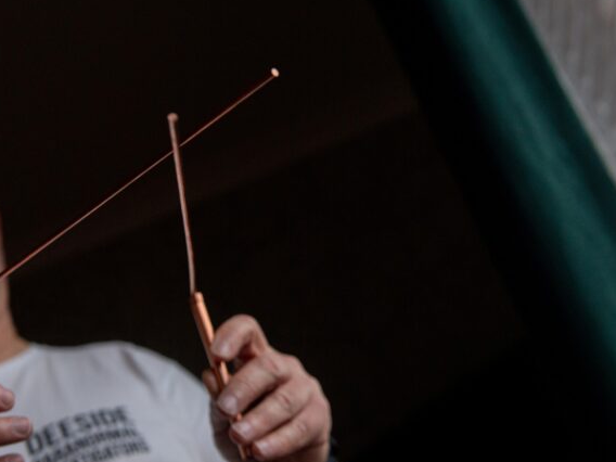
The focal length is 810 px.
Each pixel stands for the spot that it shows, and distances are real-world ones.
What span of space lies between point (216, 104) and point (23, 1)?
1.02 feet

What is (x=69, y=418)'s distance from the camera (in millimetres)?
633

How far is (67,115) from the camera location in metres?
1.11

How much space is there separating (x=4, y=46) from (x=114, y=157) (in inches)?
9.2

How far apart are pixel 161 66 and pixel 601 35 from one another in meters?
0.56

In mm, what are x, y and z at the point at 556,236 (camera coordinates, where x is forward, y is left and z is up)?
(494, -148, -4)

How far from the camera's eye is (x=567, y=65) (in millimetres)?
792

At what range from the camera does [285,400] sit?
0.48 metres

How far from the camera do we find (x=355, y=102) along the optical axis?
101 cm

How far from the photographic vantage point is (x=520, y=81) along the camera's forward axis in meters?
0.54

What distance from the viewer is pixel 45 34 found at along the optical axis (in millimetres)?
1095

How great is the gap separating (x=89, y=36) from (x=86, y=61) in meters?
0.03

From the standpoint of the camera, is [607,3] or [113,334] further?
[113,334]

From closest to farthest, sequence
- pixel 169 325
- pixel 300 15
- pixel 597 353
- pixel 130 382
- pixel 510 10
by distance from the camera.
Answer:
pixel 597 353 < pixel 510 10 < pixel 130 382 < pixel 169 325 < pixel 300 15

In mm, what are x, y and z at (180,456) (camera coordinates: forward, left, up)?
(642, 102, -180)

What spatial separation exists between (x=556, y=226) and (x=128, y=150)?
2.25 feet

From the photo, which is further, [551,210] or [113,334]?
[113,334]

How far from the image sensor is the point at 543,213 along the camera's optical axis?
50cm

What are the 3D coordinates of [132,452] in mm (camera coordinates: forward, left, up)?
(622, 136, -172)

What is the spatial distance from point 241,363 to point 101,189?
1.94 ft

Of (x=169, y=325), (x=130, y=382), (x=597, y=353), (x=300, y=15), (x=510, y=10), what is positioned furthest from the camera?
(x=300, y=15)

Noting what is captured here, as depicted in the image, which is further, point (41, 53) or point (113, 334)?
point (41, 53)

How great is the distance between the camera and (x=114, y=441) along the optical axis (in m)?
0.62
